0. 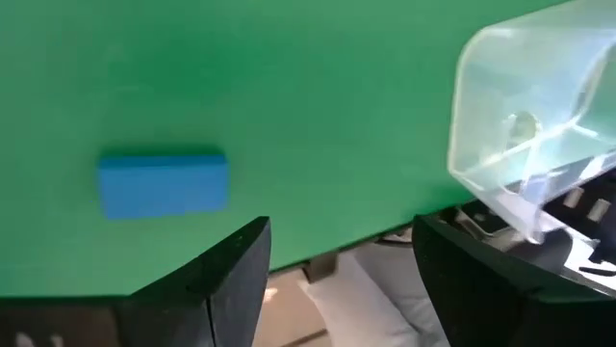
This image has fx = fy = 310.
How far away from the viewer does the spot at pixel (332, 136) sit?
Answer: Estimated at 20.8 cm.
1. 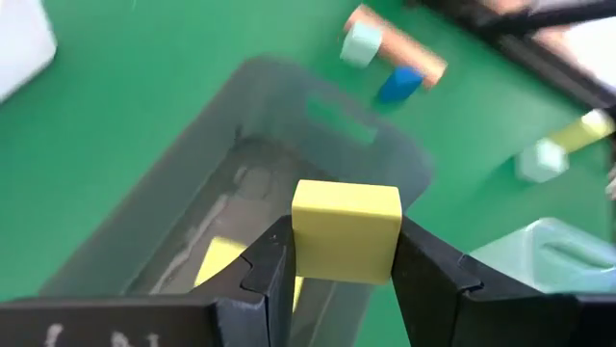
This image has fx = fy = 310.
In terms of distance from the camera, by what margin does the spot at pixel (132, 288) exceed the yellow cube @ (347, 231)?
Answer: I'd say 10.7 cm.
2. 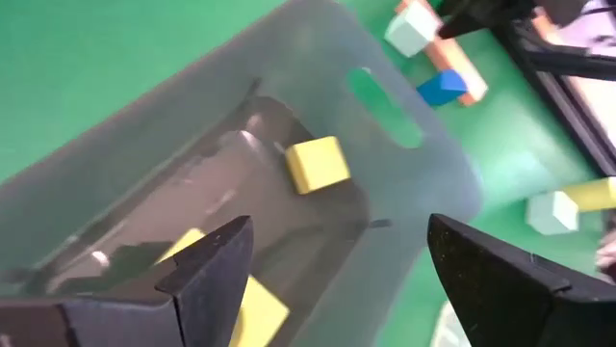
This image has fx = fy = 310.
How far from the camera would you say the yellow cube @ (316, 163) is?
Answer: The camera is 19.8 cm from the yellow cube @ (316, 163).
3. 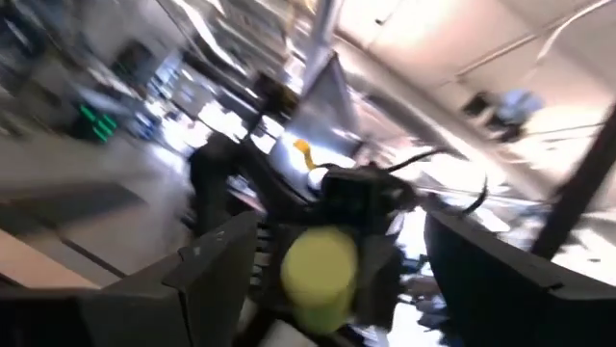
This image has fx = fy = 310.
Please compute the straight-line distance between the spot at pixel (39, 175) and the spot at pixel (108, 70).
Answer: Around 199.6 cm.
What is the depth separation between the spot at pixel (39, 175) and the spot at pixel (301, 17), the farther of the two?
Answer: About 106.4 cm further away.
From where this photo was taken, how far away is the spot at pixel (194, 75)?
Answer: Roughly 457.7 cm from the viewpoint.
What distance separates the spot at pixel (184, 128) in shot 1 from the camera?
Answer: That's 25.0 cm.
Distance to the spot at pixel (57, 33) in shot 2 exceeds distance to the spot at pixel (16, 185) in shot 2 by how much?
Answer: Something like 2.2 cm.
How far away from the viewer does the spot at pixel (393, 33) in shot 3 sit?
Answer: I'd estimate 333.1 cm.
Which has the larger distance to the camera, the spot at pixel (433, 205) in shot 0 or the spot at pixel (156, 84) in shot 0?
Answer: I'd go with the spot at pixel (433, 205) in shot 0.
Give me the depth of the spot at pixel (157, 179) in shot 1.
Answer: The depth is 22.9 cm.
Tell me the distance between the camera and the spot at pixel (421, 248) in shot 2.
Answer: Around 25.1 cm.
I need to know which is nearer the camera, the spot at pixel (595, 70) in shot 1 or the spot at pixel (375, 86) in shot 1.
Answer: The spot at pixel (375, 86) in shot 1 is closest.
